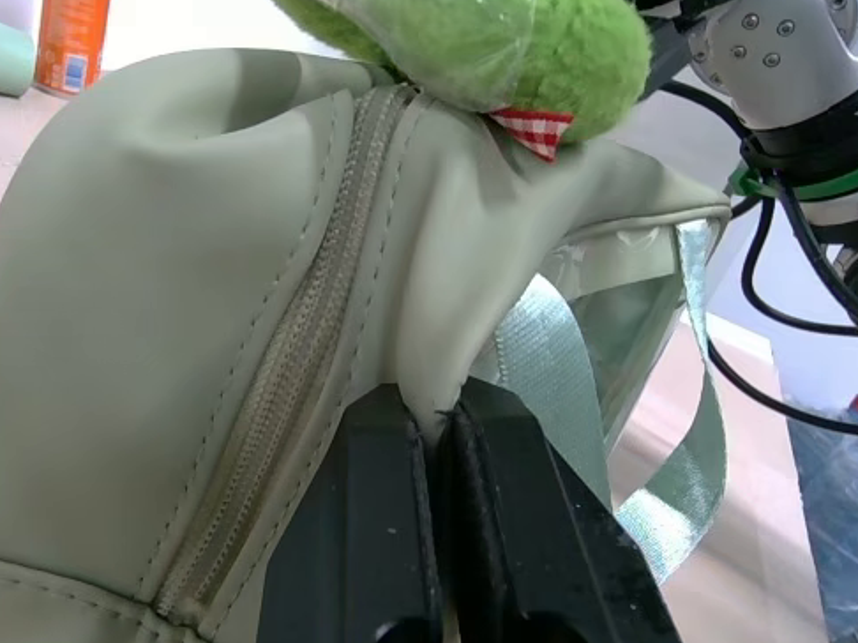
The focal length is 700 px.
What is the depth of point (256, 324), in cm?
9.8
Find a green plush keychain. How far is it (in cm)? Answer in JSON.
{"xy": [500, 34], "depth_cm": 9.1}
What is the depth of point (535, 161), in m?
0.101
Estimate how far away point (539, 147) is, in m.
0.100
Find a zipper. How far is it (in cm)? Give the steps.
Location: (278, 408)
Opposite edges: (187, 622), (404, 86)
Span in pixels = sqrt((404 - 187)**2 + (622 - 86)**2) = 578 px
Real span ~ 8.5 cm
Distance = focal length * real span / span in pixels = 700 * 8.5 / 578 = 10.3 cm
